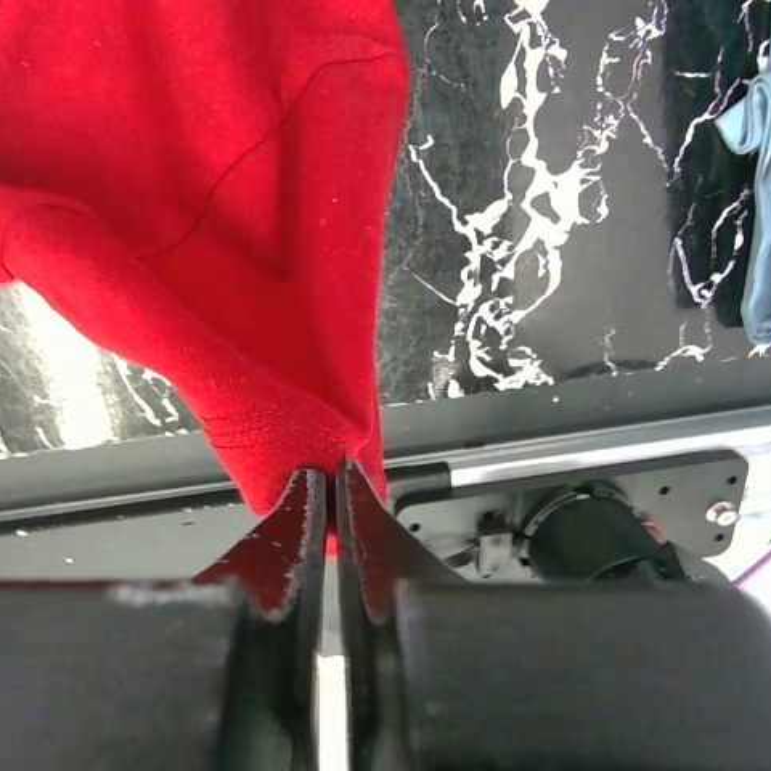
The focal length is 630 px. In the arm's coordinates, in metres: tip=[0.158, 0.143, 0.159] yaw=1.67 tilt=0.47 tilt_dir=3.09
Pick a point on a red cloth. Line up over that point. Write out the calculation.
Red cloth: pixel (174, 164)
Spot straight below the gripper: (320, 386)
Gap right in the picture ≈ -0.053 m
Gap up in the picture ≈ 0.063 m
Picture right, in the arm's axes = (cos(yaw), sin(yaw)) = (cos(1.67), sin(1.67)) = (-0.099, 0.995)
Picture up, in the arm's axes = (-sin(yaw), cos(yaw)) = (-0.995, -0.099)
Move = gap right × picture right + gap up × picture up = -0.053 × (-0.099, 0.995) + 0.063 × (-0.995, -0.099) = (-0.057, -0.059) m
Goal = tip + move = (0.158, 0.143) + (-0.057, -0.059) = (0.101, 0.084) m
Length of the move = √((-0.057)² + (-0.059)²) = 0.082 m
Lined up before the move (within 0.02 m)? 0.082 ≥ 0.02, so no
